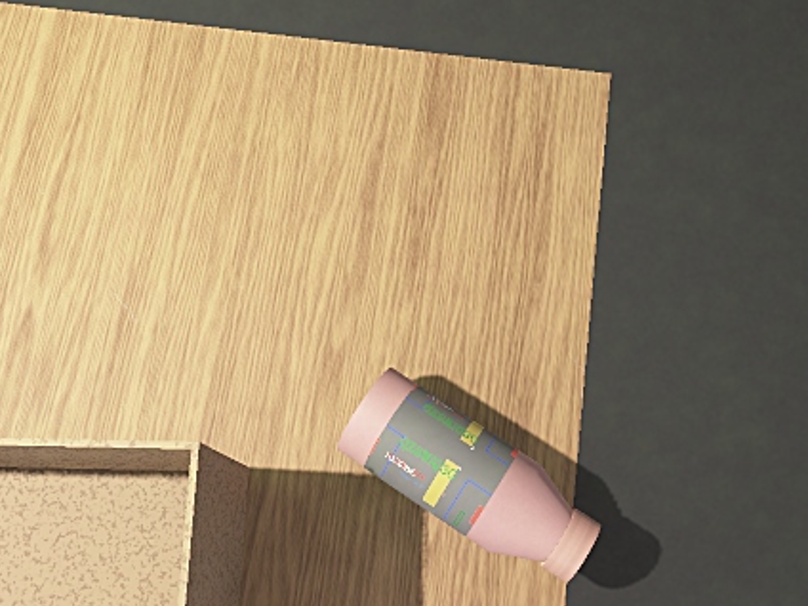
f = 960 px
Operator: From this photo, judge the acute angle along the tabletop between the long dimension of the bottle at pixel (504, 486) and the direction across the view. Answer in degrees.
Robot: 34
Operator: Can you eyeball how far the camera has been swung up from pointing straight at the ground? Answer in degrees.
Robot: 15
